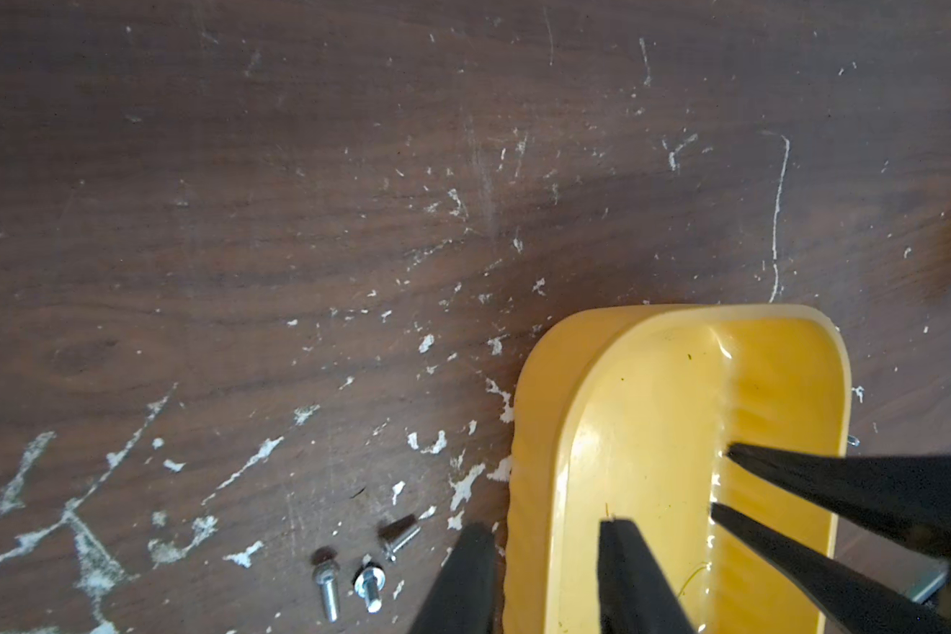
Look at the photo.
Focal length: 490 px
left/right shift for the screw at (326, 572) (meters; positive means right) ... -0.08
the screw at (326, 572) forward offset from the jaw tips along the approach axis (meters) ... 0.06
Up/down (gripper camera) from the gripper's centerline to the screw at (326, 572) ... down
